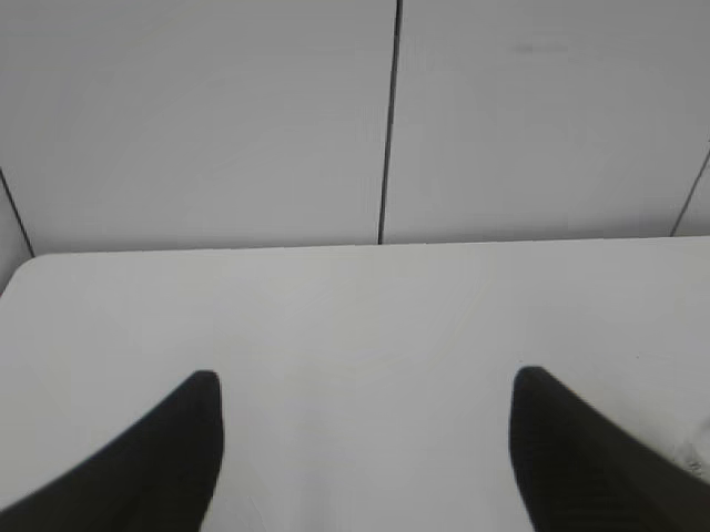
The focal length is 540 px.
Q: How far does the camera sit from the point at (x=308, y=174)?
A) 183.0 inches
B) 24.0 inches
C) 47.2 inches
D) 93.0 inches
A: B
Q: Report the depth value at the point at (x=675, y=305).
A) 5.6 inches
B) 11.3 inches
C) 22.8 inches
A: C
Q: Guess how far the point at (x=41, y=361) is from the lens.
A) 19.6 inches
B) 9.5 inches
A: A
Q: Depth ordering question: the point at (x=224, y=210) in front of the point at (x=205, y=23) relative to the camera?
A) No
B) Yes
A: A
Q: Looking at this photo, what's the depth of the point at (x=396, y=294)?
A) 6.1 inches
B) 22.9 inches
C) 9.5 inches
D) 14.7 inches
A: B
Q: Give me the direct distance from the point at (x=308, y=174) to the point at (x=224, y=210).
A) 7.5 inches
B) 4.2 inches
A: B
Q: Report the depth value at the point at (x=134, y=502).
A) 10.3 inches
B) 5.6 inches
C) 18.8 inches
D) 3.0 inches
A: D
